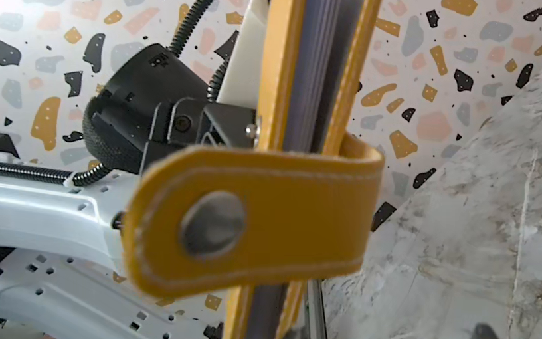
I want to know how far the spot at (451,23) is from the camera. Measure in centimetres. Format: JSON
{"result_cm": 69.1}
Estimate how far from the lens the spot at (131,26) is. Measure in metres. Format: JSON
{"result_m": 0.738}
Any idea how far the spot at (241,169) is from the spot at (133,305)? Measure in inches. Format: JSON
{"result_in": 17.3}
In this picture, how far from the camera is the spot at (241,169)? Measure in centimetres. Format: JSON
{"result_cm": 9.1}
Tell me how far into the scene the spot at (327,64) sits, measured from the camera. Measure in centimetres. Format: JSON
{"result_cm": 10.4}
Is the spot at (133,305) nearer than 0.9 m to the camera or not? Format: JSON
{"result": true}
